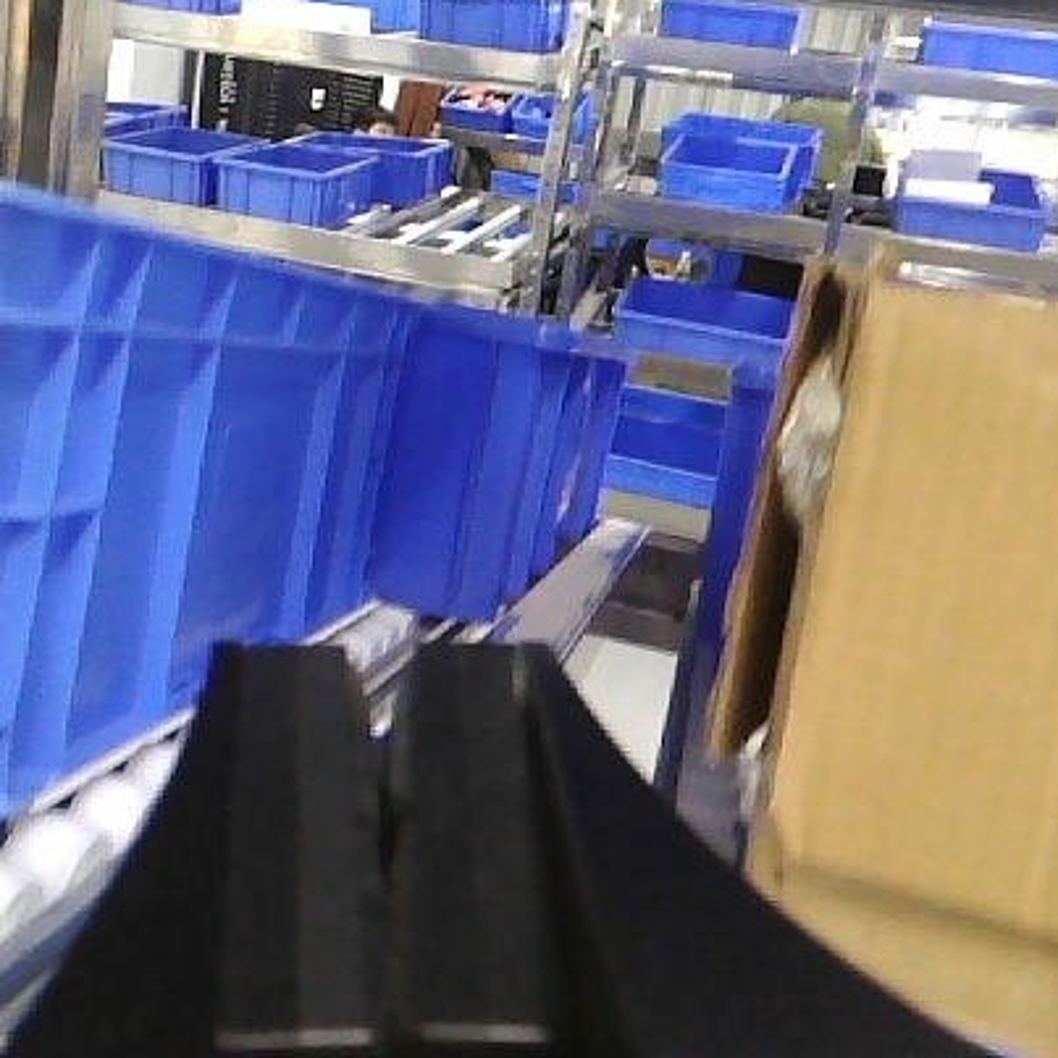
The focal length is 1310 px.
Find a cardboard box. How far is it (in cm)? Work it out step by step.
Position in the image: (975, 657)
Edge pixels: (954, 912), (1050, 303)
Apparent span = sqrt((1050 - 954)^2 + (912 - 303)^2) = 617 px
Actual span: about 15.5 cm
Depth = focal length * actual span / apparent span = 1310 * 15.5 / 617 = 32.9 cm
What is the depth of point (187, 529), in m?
0.41
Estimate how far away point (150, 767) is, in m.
0.42
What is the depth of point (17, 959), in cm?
31.7
